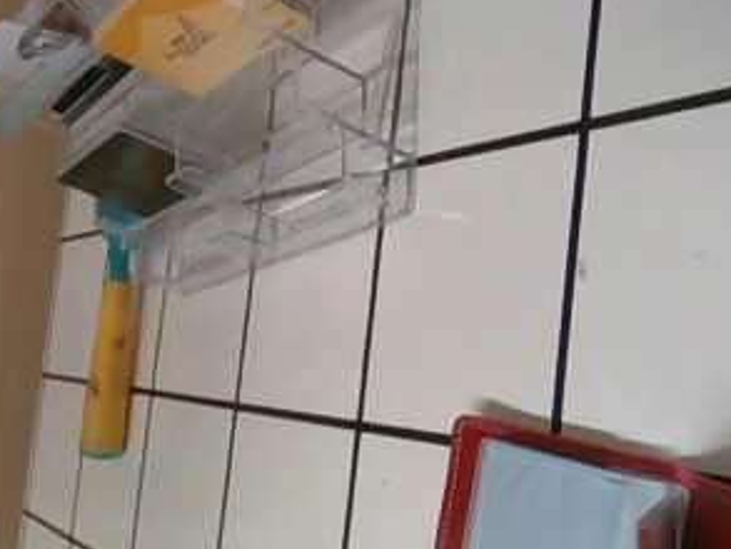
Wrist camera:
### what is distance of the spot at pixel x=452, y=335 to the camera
about 33.9 centimetres

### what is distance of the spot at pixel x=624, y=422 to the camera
about 27.5 centimetres

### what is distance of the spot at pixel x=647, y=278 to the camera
about 27.7 centimetres

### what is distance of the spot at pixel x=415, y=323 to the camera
about 35.7 centimetres

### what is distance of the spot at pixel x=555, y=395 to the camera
about 29.7 centimetres

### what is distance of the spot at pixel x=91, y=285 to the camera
about 64.4 centimetres

